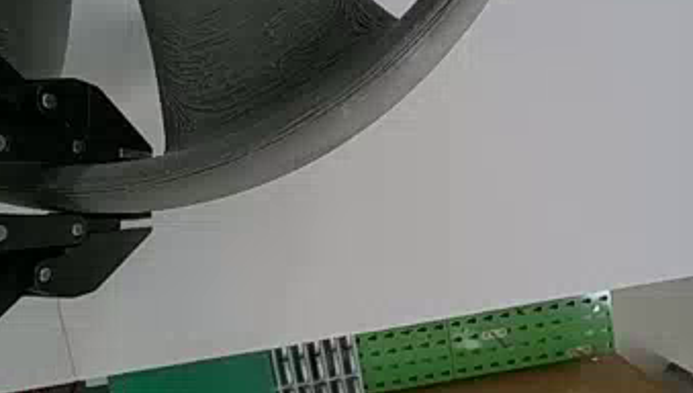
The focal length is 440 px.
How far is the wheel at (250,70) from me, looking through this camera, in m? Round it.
0.14 m

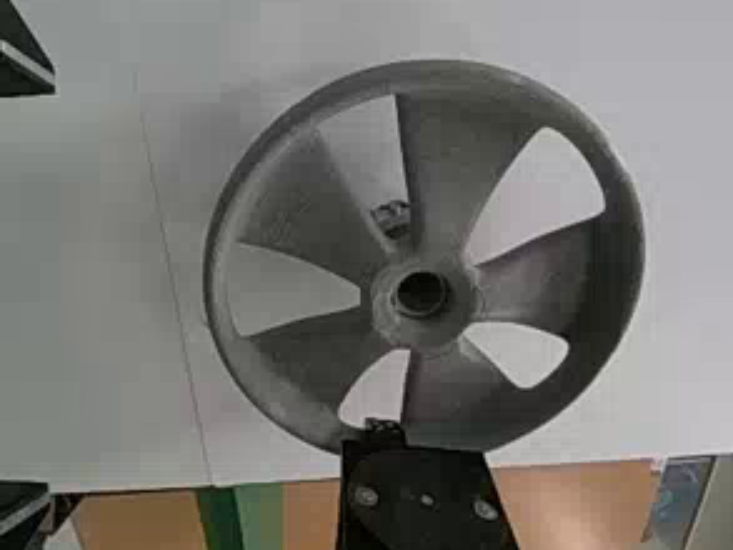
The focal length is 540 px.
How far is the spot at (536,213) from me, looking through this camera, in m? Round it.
0.48 m

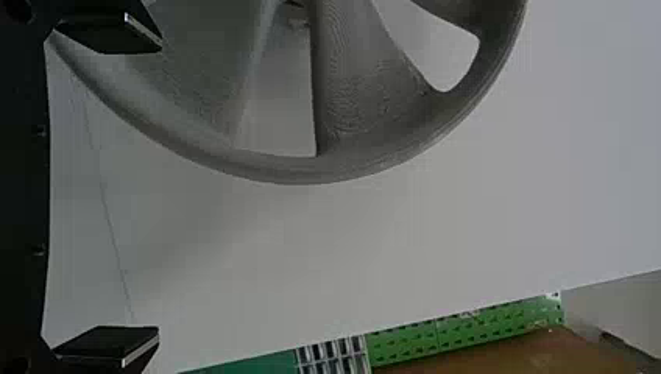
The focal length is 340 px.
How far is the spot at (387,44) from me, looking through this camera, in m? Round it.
0.21 m

